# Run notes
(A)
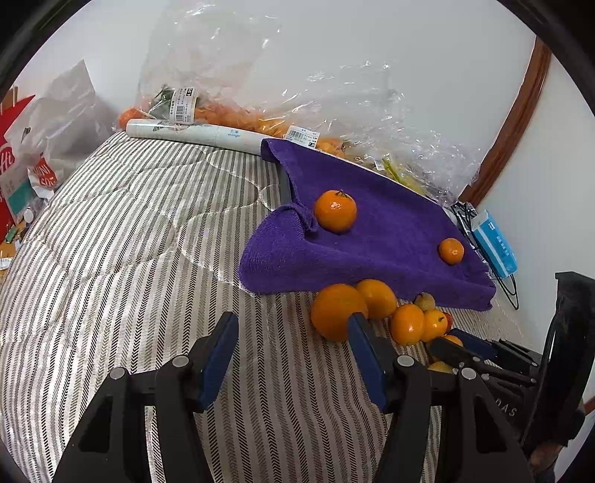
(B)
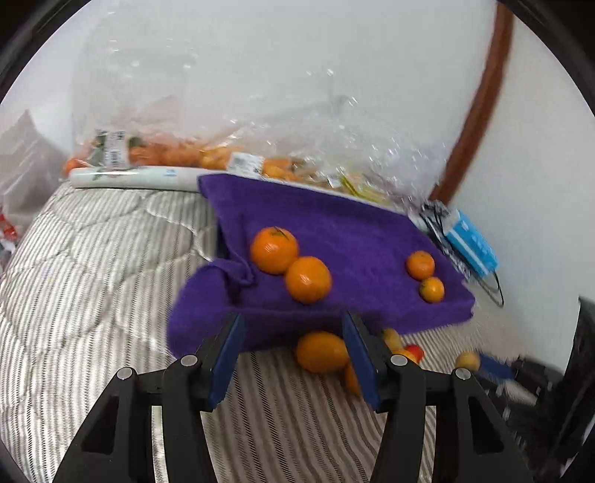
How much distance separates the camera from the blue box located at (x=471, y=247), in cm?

38.9

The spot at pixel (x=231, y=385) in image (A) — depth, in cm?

11.4

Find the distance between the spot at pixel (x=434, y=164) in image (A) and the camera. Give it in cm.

40.2

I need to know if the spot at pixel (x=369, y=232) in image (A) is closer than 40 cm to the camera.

Yes.

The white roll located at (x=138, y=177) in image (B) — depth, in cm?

24.1

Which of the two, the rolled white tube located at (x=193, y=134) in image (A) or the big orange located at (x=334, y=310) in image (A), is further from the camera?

rolled white tube

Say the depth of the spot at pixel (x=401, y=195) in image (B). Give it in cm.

37.9

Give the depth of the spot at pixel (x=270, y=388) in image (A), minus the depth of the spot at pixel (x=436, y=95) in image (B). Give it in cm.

-29.4

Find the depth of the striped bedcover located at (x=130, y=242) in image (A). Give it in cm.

14.9

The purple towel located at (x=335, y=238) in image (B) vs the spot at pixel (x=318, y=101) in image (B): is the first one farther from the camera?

No.

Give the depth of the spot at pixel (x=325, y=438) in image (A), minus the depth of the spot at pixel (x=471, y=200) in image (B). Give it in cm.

-45.0

